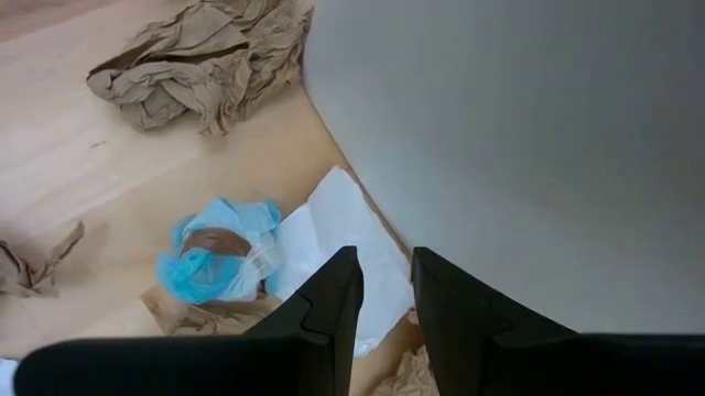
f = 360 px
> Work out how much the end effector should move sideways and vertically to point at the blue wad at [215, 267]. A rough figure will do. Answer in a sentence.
For the TCP to aim directly at the blue wad at [215, 267], the required in-plane correction is 65 mm left and 17 mm down.
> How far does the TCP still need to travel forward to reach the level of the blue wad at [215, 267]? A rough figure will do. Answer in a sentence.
Only counting the approach direction, the blue wad at [215, 267] is forward of the fingertip plane by 26 mm.
